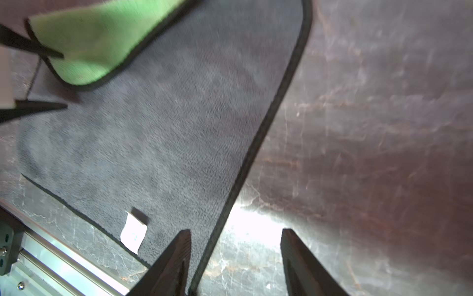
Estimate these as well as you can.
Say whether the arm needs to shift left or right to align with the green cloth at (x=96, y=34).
left

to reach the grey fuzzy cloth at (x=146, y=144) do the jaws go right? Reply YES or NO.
NO

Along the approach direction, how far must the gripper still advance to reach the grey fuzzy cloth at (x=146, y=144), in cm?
9.9 cm

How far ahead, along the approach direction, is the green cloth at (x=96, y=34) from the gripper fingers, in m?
0.160 m

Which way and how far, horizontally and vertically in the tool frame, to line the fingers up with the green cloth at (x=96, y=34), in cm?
left by 16.1 cm, then up by 11.0 cm

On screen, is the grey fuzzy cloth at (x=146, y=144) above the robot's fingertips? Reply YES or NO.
YES

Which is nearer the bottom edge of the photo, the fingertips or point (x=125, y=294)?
point (x=125, y=294)

